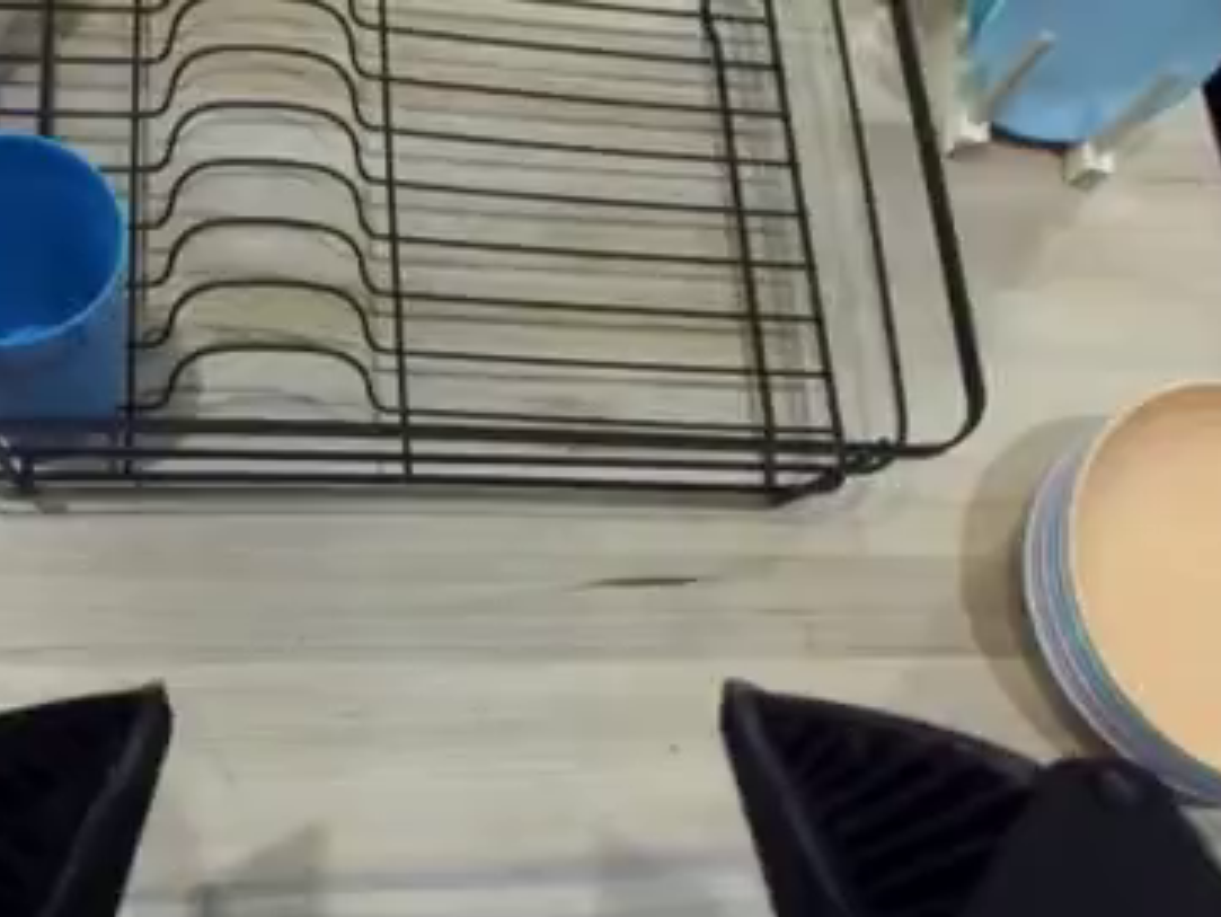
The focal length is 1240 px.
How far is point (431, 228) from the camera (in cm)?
54.9
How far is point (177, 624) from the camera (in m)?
0.479
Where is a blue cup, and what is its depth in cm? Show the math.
Position in the image: (1, 218)
Endpoints: (0, 133), (0, 417)
Size in pixels = 417 − 133 = 284 px
True size ≈ 9.1 cm
Distance from the camera = focal length × true size / size in pixels = 1240 × 9.1 / 284 = 39.7 cm
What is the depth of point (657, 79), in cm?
59.5
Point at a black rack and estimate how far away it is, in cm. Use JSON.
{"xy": [505, 248], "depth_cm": 55.1}
